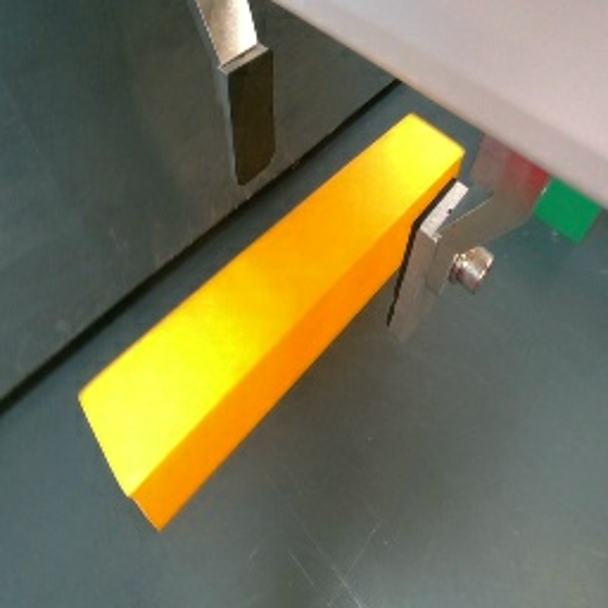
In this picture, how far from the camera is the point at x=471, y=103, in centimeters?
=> 6.2 centimeters
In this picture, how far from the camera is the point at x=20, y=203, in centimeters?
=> 16.2 centimeters
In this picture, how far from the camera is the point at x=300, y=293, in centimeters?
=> 15.4 centimeters
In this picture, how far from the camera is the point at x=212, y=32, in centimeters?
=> 14.1 centimeters
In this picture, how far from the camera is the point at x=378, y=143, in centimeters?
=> 20.0 centimeters
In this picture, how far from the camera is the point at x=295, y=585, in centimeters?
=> 13.8 centimeters
